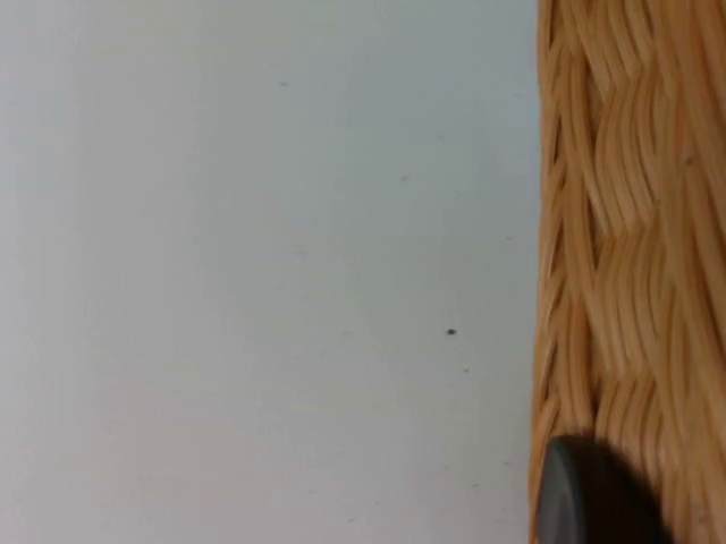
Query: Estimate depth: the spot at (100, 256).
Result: 0.208 meters
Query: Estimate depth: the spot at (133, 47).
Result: 0.223 meters
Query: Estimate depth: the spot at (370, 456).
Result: 0.225 meters
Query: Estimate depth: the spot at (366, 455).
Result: 0.225 meters
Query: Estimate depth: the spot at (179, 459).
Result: 0.206 meters
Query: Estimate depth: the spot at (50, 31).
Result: 0.215 meters
